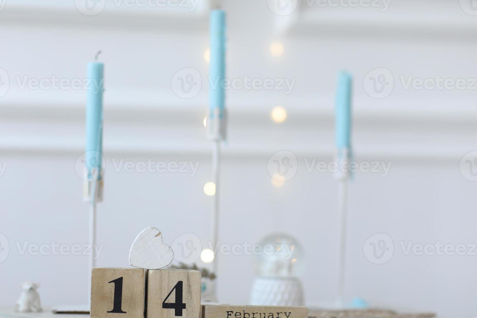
> Pick the farther one: the wooden block with number 4 seen at (x=173, y=296) or the glass snow globe seen at (x=279, y=271).
The glass snow globe.
> Please report the distance between the lens and the wooden block with text february seen at (x=253, y=314). I need it in centimeters.
86.1cm.
> What does the light blue candle seen at (x=94, y=119) measure across (centimeters)?
1.9cm.
> Let me check the distance from the wooden block with text february seen at (x=253, y=314) to the white wooden heart seen at (x=150, y=250). I need it in centimeters.
12.7cm.
> How wide do my fingers need to spread to hold the white wooden heart seen at (x=150, y=250) (centimeters)?
4.3cm.
